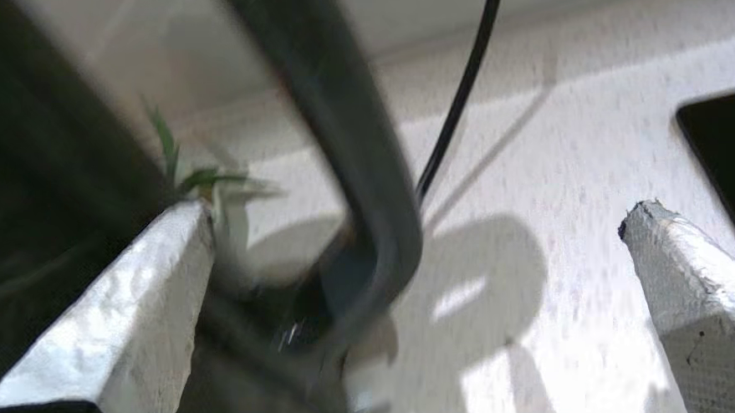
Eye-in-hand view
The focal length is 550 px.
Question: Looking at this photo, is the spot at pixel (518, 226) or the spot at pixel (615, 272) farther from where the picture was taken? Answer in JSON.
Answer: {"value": "spot at pixel (518, 226)"}

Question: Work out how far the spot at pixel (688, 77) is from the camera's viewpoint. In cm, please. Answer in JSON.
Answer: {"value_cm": 32.8}

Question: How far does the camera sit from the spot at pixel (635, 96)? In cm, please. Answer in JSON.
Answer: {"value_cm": 33.4}

